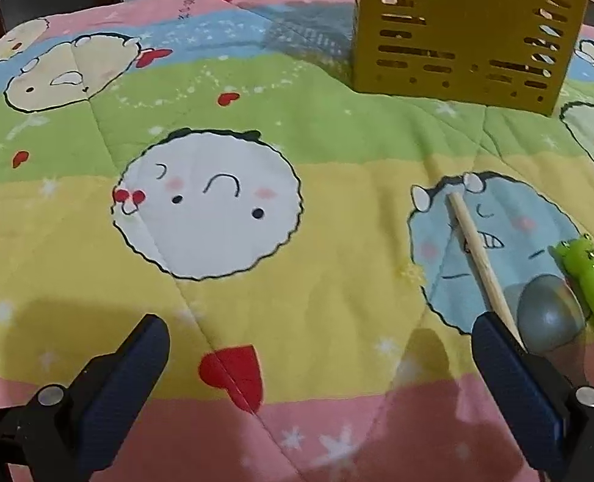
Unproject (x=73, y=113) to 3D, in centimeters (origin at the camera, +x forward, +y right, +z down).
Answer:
(22.1, -15.9, -8.6)

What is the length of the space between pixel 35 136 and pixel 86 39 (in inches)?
6.80

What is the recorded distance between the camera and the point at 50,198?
172 millimetres

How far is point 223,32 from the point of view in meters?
0.283

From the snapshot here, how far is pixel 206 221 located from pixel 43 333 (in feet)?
0.292

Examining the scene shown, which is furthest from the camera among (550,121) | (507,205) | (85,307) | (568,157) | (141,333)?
(550,121)

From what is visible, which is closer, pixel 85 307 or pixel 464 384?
pixel 464 384

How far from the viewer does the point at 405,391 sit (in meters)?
0.118

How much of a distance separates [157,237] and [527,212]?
0.577 feet

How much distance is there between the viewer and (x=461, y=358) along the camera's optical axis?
123 millimetres

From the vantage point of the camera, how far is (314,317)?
13.6 centimetres

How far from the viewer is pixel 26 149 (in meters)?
0.196

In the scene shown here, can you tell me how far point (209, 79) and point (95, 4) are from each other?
1.412 meters

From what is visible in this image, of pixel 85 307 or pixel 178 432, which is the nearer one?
pixel 178 432

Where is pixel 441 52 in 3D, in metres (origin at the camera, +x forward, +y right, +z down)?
(0.201, 0.089, -0.116)

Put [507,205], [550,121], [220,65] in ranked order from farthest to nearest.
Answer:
[220,65] → [550,121] → [507,205]

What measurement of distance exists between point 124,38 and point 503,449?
404 millimetres

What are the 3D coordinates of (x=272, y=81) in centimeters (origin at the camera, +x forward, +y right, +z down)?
(23.3, -1.7, -10.4)

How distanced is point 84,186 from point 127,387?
0.436 ft

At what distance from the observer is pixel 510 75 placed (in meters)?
0.202

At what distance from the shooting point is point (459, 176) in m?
0.178

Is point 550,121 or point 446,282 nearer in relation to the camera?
point 446,282

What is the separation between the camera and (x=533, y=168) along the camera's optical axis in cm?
18.0
